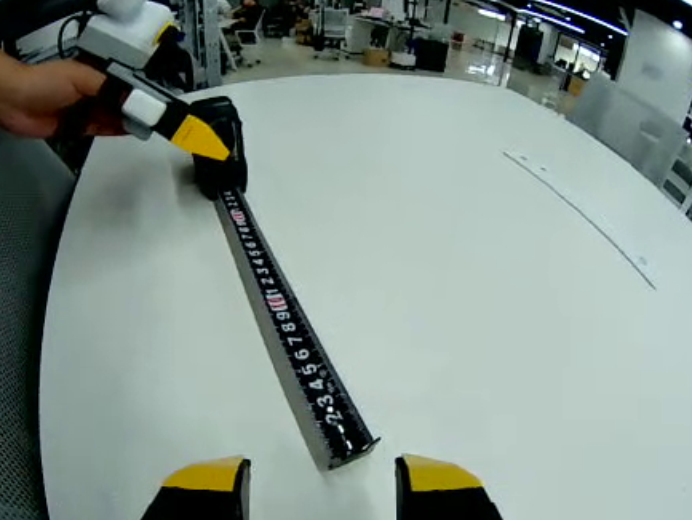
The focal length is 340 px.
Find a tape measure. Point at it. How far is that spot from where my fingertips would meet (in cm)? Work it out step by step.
Where the fingertips would meet: at (323, 455), depth ~ 12.5 cm
Tape measure: at (318, 396), depth ~ 16.4 cm
Forward = object depth - fingertip depth = 16.4 - 12.5 = 3.9 cm
Right of the fingertips ~ -0.1 cm
Down from the fingertips ~ -1.4 cm
Distance = sqrt(forward**2 + right**2 + down**2) = sqrt(3.9**2 + (-0.1)**2 + (-1.4)**2) = 4.1 cm
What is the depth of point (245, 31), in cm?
359.5
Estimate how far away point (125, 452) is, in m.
0.15
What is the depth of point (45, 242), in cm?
27.1
